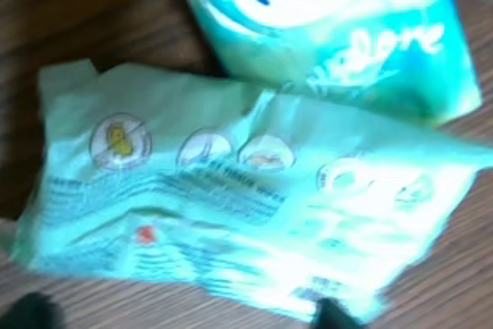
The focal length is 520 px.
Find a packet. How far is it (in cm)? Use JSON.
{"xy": [244, 189], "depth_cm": 12.0}
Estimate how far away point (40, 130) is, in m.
0.15
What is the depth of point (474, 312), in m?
0.24
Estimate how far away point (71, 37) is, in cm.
13.6
